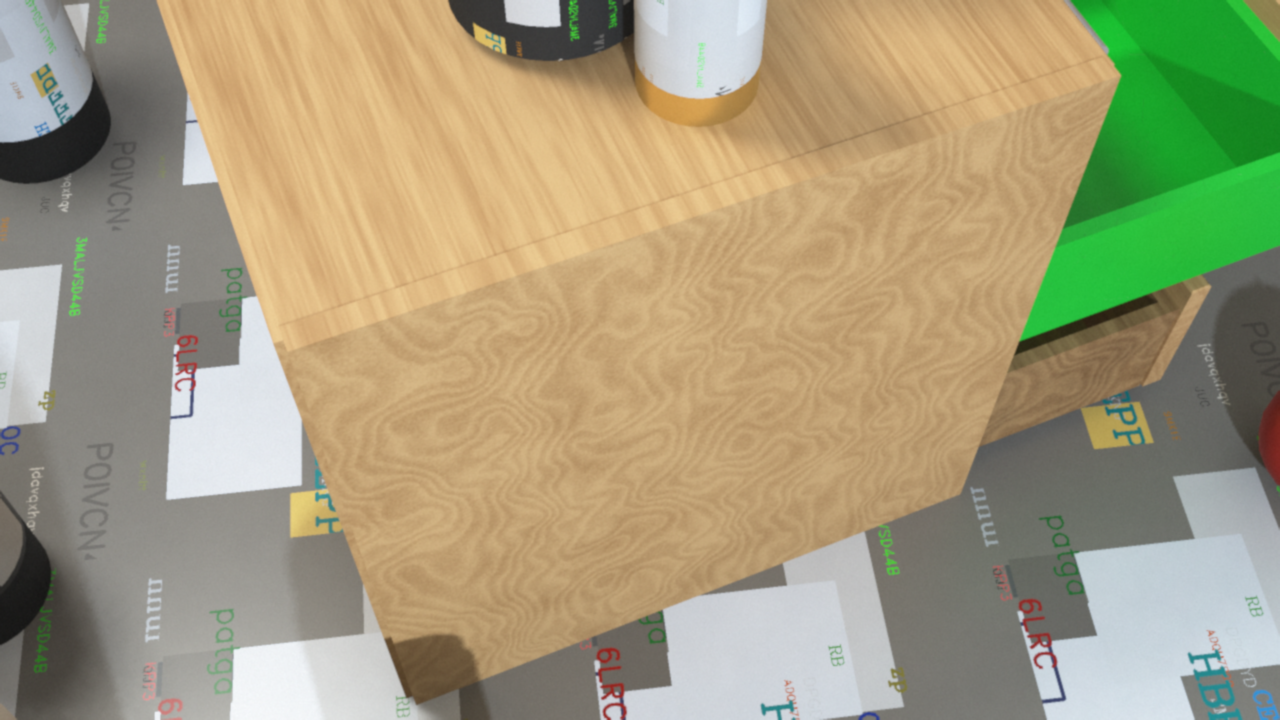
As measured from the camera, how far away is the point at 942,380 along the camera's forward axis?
70.5cm

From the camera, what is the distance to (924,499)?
0.819 metres

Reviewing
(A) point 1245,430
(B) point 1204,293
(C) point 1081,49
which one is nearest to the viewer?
(C) point 1081,49

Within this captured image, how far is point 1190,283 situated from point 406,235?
453 mm

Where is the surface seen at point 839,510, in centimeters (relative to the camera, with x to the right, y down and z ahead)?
(10.4, 7.8, 78.3)

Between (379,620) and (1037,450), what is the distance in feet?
1.264

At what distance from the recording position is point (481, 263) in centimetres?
50.8

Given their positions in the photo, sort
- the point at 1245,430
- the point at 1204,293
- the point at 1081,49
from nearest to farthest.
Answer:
the point at 1081,49
the point at 1204,293
the point at 1245,430

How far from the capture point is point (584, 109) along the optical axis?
1.791ft

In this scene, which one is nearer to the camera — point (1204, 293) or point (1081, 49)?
point (1081, 49)

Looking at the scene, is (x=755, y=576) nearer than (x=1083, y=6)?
Yes

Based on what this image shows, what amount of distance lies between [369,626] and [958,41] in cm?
43.3

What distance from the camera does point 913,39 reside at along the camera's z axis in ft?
1.853

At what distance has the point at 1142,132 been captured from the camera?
2.680 feet

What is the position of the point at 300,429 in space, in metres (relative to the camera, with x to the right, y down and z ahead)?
(-0.193, 0.040, 0.856)

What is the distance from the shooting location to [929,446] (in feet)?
2.501

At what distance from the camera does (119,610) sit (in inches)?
31.37

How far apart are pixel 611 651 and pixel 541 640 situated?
41mm

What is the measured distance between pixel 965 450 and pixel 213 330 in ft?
1.446

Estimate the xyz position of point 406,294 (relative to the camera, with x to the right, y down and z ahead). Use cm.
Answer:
(-7.8, -2.2, 50.1)

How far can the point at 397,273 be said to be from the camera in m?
0.507

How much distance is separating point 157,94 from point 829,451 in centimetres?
53.9
